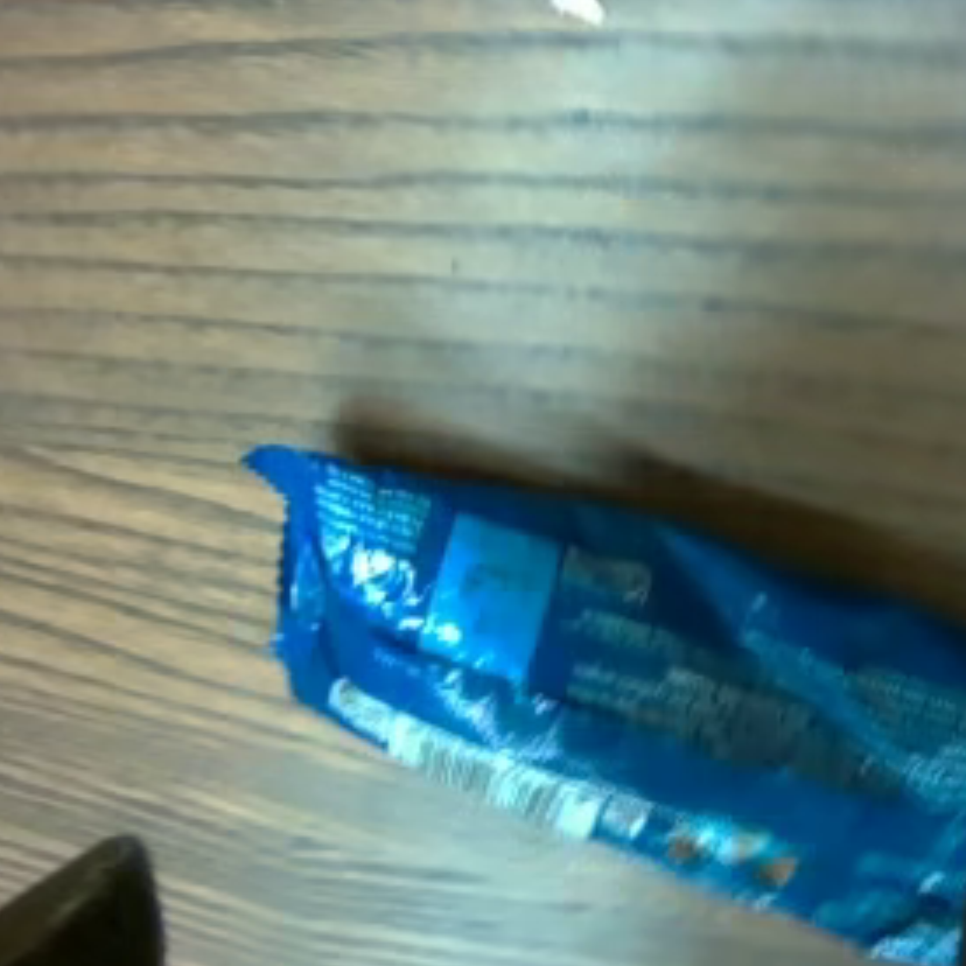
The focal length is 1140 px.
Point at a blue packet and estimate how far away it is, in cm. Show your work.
Position in the image: (722, 715)
Edge pixels: (772, 908), (891, 602)
Size in pixels = √((891 − 772)² + (908 − 602)²) = 328 px
Physical size ≈ 5.1 cm
Distance from the camera = focal length × physical size / size in pixels = 1140 × 5.1 / 328 = 17.7 cm
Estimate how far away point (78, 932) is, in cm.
8.0
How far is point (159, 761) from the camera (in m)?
0.230
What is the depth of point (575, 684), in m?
0.169
